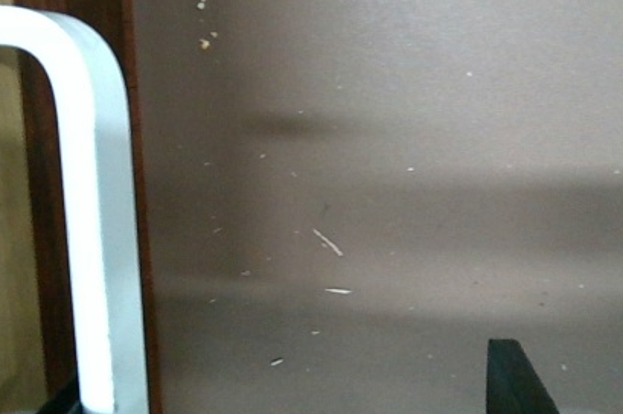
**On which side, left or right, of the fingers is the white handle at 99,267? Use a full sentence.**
Horizontally, the white handle at 99,267 is offset from the gripper to the left.

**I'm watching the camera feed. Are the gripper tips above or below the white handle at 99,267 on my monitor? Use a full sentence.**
In the picture, the gripper tips are below the white handle at 99,267.

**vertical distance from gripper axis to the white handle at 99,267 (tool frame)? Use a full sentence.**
In tool coordinates, the vertical delta from the gripper's pointing axis to the white handle at 99,267 is 0.042 m up.

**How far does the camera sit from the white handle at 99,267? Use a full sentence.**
Measured from the camera, the white handle at 99,267 is 0.110 m away.

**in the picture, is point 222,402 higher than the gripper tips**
No.

